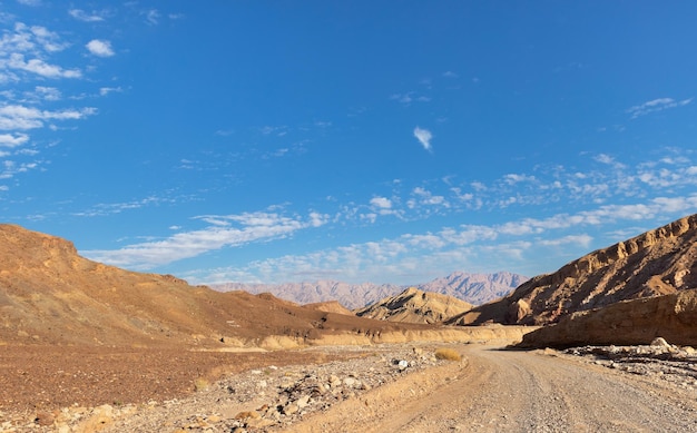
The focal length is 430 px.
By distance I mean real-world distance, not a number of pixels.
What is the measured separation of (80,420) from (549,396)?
50.8 ft

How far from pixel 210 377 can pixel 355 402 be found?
15.2m

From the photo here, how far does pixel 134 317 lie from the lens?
57500mm

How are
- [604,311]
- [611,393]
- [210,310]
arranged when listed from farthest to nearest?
[210,310], [604,311], [611,393]

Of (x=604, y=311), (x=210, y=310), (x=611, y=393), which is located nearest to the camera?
(x=611, y=393)

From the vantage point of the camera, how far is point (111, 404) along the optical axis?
55.5 ft

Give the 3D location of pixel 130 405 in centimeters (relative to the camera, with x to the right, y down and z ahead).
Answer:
(-853, 741, 1700)

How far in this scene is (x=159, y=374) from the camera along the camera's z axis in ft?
78.8

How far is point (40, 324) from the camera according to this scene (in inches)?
1676

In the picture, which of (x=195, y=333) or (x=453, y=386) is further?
(x=195, y=333)

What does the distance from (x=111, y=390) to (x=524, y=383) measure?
691 inches

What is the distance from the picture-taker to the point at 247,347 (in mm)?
61375

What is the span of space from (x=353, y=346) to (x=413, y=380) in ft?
197

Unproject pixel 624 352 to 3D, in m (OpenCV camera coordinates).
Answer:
(17.08, 8.42, 26.91)

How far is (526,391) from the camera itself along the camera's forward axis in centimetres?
1499

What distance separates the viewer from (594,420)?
10461 mm

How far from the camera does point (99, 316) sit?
5122 cm

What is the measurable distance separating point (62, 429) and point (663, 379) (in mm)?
21233

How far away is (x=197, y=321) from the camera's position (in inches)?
2694

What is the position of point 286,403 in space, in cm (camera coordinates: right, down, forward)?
(-194, 588, 1363)

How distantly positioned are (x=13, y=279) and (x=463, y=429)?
56087mm

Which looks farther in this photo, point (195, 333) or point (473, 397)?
point (195, 333)
